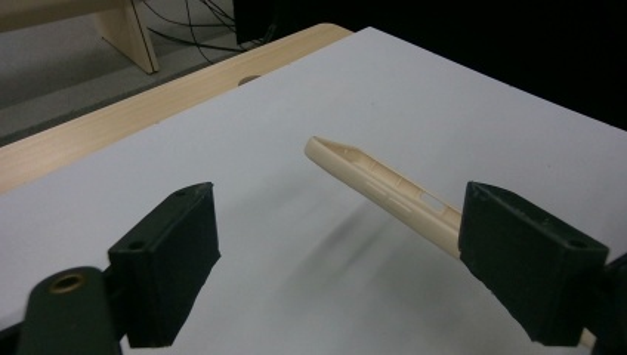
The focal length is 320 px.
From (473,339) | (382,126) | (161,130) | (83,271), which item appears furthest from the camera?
(382,126)

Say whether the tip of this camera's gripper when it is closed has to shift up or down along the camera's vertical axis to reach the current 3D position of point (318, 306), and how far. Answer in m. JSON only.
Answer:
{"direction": "down", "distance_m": 0.086}

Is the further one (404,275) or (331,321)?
(404,275)

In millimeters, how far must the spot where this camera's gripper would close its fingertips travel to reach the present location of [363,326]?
150

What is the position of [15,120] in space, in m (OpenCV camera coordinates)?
(-1.223, -0.235, 1.309)

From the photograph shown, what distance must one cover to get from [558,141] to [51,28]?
2437 millimetres

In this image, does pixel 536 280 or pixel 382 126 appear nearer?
pixel 536 280

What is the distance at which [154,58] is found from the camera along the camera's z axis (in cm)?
155.7

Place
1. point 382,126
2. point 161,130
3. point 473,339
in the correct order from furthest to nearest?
point 382,126
point 161,130
point 473,339

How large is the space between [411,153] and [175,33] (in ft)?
6.297

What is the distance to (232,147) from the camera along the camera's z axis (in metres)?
0.336

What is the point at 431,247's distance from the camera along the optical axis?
0.272m

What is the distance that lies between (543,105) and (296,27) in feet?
3.811

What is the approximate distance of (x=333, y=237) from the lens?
272mm

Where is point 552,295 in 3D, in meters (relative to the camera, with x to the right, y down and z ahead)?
(0.050, 0.025, 0.067)

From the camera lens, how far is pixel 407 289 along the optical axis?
0.246 meters

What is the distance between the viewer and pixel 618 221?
303mm

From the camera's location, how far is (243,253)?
256 millimetres

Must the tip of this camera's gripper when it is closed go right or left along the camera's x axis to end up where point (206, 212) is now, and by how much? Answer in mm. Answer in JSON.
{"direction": "left", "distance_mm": 39}

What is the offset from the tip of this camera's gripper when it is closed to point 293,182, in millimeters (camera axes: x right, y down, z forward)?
(-29, -3, 196)

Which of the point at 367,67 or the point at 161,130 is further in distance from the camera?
the point at 367,67

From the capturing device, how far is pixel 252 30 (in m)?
1.442

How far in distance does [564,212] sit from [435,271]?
0.515ft

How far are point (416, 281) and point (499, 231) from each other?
0.606 feet

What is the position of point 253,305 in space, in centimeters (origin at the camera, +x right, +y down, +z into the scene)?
(-4.3, 9.1, 22.9)

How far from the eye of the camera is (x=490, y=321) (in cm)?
23.4

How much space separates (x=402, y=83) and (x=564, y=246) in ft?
1.326
